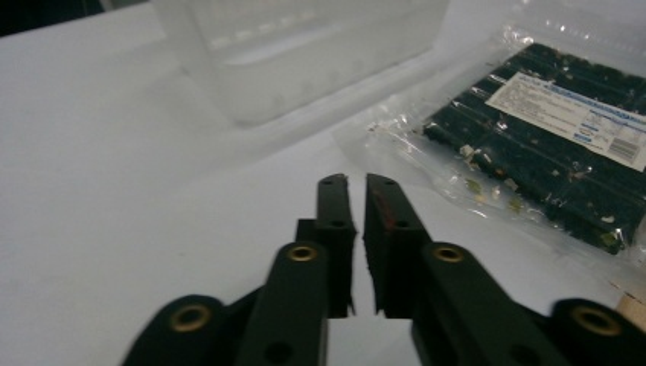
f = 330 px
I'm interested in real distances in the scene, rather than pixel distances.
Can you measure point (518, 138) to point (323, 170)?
13.0 centimeters
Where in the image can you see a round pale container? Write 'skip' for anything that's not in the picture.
skip
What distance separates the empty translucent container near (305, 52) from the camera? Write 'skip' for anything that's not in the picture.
22.0 centimeters
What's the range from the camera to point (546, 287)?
16.4 centimeters
